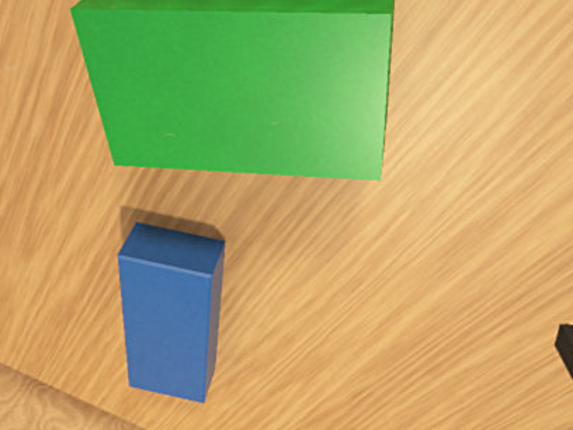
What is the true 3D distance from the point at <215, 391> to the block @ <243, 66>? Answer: around 26.3 centimeters
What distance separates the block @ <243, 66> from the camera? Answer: around 19.5 centimeters
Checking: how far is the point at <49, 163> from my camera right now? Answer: around 29.8 centimeters
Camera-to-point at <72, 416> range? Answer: around 62.0 centimeters
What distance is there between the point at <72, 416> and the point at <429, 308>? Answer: around 45.8 centimeters
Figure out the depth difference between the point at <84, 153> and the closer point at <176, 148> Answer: around 7.1 centimeters
